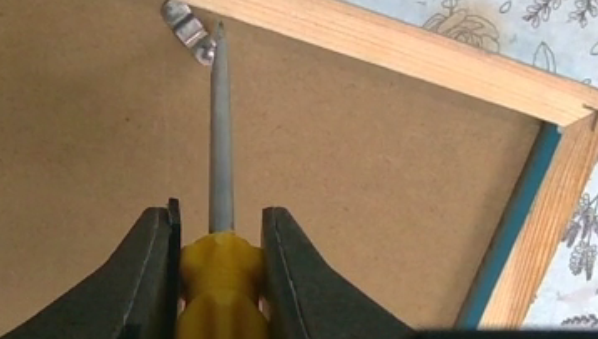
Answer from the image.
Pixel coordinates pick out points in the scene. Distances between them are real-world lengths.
Calculate the distance from pixel (336, 44) to pixel (436, 50).
=> Approximately 31 millimetres
Given pixel (189, 44) and pixel (513, 313), return the one closer to the camera.
=> Pixel (189, 44)
Camera-to-pixel (398, 94) range?
=> Approximately 236 millimetres
